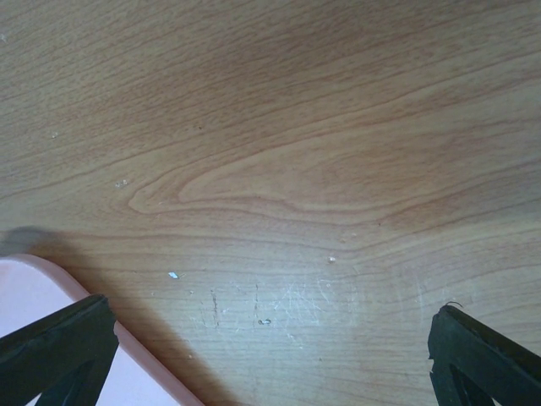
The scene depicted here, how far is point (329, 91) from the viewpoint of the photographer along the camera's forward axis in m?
0.115

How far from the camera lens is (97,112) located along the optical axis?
140mm

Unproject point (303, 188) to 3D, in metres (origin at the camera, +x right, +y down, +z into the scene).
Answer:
(0.012, -0.005, 0.128)

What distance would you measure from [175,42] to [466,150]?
0.362 ft

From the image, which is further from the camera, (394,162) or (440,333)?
(394,162)

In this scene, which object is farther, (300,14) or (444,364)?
(300,14)

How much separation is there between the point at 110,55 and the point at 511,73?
14.3 cm

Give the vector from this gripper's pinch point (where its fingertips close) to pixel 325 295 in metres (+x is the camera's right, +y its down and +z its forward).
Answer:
(0.022, 0.005, 0.044)

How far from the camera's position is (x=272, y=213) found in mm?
134

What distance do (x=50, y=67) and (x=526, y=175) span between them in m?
0.187

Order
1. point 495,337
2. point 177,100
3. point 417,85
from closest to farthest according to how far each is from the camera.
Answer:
point 495,337, point 417,85, point 177,100

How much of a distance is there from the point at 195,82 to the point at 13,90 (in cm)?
9.0

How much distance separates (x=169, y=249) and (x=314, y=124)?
8.6 cm

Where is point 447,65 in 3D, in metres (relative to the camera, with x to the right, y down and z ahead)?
(0.056, -0.043, 0.104)

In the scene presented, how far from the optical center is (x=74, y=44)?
0.133 meters

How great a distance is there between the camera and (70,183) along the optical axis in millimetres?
154

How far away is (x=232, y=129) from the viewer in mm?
128

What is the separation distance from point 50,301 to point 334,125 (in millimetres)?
172

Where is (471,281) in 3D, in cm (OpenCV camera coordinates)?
(7.5, 2.9, 12.2)

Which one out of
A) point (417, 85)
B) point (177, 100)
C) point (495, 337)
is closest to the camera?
point (495, 337)

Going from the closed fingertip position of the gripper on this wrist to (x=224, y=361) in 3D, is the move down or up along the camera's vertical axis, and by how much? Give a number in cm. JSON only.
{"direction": "down", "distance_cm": 4.5}

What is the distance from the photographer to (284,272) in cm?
14.0

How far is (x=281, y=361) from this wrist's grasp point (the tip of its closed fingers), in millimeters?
72

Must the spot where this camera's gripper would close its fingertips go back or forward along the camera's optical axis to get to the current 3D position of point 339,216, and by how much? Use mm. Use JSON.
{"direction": "forward", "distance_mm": 32}

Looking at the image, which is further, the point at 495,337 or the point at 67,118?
the point at 67,118

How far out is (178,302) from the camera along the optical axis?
159 mm

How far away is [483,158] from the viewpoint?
10.9cm
